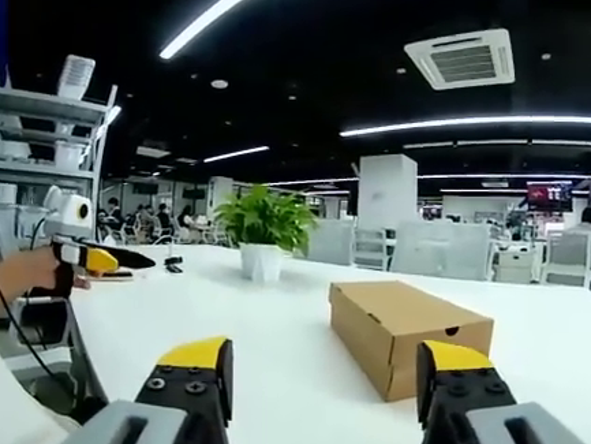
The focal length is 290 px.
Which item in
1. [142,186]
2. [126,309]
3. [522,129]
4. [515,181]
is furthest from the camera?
[142,186]

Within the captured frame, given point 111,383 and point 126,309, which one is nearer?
point 111,383

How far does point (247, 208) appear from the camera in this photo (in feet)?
3.15

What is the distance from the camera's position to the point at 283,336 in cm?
50.4

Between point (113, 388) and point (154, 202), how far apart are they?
19.184 feet

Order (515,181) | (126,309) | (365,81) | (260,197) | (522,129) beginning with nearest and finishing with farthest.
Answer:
1. (126,309)
2. (260,197)
3. (365,81)
4. (522,129)
5. (515,181)

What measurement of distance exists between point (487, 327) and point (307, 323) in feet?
1.23

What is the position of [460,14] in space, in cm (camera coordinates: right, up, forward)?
(131.1, 168.1, 158.0)

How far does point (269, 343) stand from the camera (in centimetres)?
47.1

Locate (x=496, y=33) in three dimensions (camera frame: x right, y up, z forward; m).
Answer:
(1.555, 1.482, 1.474)

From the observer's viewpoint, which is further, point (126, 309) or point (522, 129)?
point (522, 129)

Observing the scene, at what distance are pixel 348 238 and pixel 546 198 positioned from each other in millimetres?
2547

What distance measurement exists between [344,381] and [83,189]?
8.769 ft

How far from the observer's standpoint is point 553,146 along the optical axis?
365.0 centimetres

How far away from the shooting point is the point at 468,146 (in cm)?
453.0

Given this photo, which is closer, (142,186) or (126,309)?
(126,309)

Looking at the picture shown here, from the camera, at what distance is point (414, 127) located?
13.679 ft

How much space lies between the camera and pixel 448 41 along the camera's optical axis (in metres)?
1.78

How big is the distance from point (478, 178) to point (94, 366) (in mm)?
5943

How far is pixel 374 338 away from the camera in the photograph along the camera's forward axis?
33.2 cm

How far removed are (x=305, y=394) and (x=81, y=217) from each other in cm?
41.7

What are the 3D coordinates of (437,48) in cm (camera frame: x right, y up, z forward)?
(119.9, 148.8, 191.6)

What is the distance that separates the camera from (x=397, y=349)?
28.1 cm
